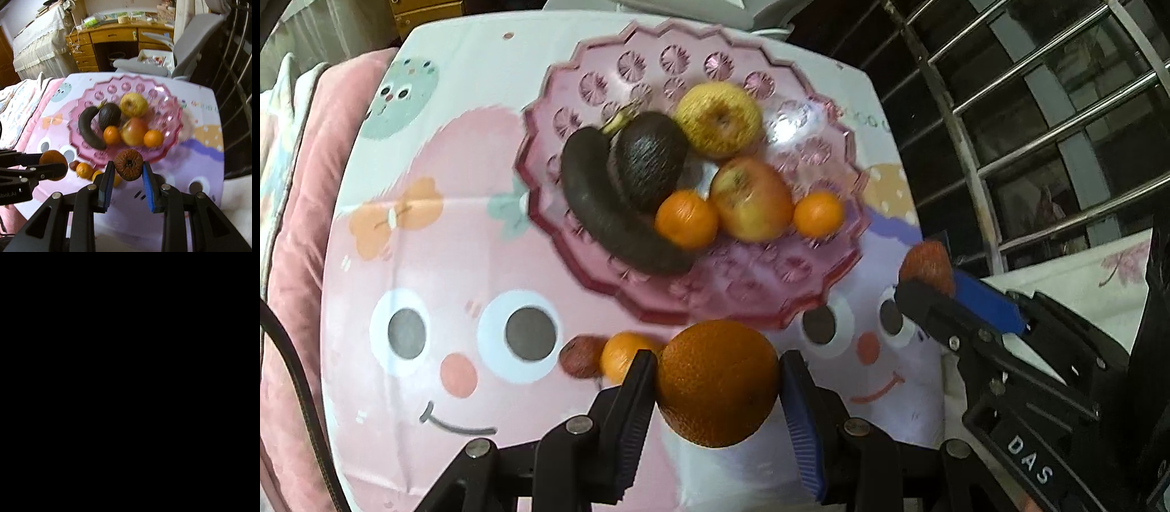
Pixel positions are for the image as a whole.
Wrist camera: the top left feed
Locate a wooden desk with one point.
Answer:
(120, 39)

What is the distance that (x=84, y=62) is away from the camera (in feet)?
4.161

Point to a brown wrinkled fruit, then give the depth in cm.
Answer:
[129,165], 10.9 cm

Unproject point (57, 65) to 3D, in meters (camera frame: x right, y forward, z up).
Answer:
(-0.908, 1.239, 0.817)

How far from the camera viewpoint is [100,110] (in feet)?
1.000

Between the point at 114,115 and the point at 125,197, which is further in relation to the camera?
the point at 114,115

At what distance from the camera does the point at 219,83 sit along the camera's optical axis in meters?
0.508

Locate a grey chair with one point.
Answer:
[182,51]

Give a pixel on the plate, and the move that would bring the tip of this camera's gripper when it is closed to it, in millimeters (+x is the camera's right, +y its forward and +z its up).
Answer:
[97, 93], offset (-90, 213, 143)

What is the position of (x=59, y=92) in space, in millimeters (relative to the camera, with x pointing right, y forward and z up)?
(-295, 457, 153)

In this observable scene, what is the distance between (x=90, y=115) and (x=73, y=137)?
69 mm

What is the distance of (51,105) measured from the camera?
424 mm

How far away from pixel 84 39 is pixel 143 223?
1465 mm

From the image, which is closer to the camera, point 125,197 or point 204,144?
point 125,197

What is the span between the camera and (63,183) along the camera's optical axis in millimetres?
263

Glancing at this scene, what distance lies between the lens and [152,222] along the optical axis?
197mm

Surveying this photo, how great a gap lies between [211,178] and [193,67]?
0.552m

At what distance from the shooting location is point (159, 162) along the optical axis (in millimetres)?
269

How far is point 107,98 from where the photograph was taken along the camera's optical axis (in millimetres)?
353

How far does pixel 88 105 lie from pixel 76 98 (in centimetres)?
12.9

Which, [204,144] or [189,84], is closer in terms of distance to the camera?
[204,144]
